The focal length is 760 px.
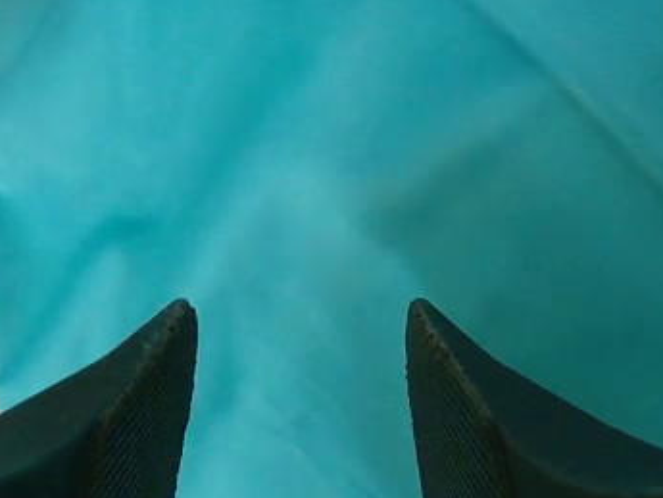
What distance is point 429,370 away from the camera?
4.72 inches

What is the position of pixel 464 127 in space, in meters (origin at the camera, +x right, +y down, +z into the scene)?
(0.032, -0.029, 0.183)

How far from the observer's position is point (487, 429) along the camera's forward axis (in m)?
0.086

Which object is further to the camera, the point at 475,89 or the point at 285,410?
the point at 285,410

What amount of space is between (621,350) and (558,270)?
22 mm

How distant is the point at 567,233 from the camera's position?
0.554 ft

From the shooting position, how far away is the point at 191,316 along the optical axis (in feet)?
0.463

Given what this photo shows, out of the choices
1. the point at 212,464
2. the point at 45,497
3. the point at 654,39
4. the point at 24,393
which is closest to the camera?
the point at 45,497

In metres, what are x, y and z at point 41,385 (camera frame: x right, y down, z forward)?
(-0.118, 0.055, 0.305)

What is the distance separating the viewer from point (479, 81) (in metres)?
0.179

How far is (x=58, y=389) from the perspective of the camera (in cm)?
9.8

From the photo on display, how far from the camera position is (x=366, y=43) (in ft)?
0.653

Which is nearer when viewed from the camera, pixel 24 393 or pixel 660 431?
pixel 660 431

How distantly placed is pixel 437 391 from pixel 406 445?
93 mm

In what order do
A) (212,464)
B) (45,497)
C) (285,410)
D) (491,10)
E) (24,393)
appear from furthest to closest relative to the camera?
(24,393)
(212,464)
(285,410)
(491,10)
(45,497)

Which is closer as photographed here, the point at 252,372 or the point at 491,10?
the point at 491,10

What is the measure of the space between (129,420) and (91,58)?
0.220m

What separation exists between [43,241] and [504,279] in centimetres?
20.2

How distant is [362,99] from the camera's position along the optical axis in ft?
0.658

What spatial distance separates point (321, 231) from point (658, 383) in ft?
0.308

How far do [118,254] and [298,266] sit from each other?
0.089 metres

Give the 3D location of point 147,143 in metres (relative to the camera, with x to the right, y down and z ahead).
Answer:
(-0.065, -0.037, 0.262)

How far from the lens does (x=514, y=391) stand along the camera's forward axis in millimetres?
98
